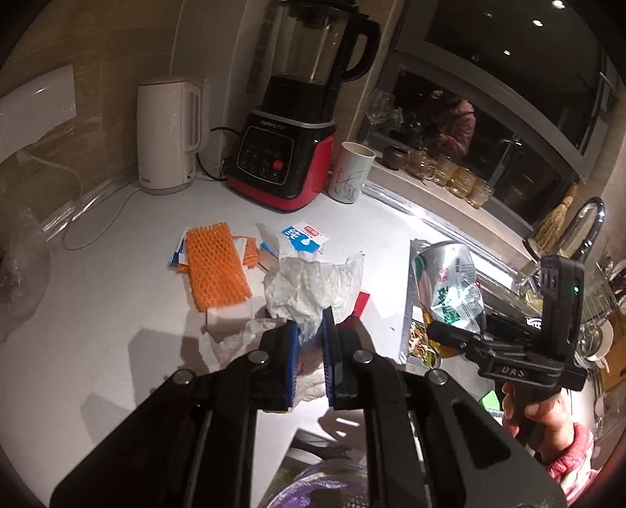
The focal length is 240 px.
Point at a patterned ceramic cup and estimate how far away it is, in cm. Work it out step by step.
Pixel: (352, 174)
Edge pixels: (333, 167), (366, 179)
Apparent size = √((366 − 333)² + (179 − 167)²) = 35 px
Physical size ≈ 8.0 cm
Depth = focal length × physical size ÷ apparent size = 240 × 8.0 ÷ 35 = 54.9 cm
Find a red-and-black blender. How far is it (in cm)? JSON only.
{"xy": [285, 156], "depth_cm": 42.8}
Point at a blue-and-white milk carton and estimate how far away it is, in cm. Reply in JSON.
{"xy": [301, 240], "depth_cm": 38.7}
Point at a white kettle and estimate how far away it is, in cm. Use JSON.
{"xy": [166, 136], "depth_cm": 37.3}
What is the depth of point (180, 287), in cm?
31.7
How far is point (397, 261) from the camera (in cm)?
47.6
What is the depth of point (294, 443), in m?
0.210
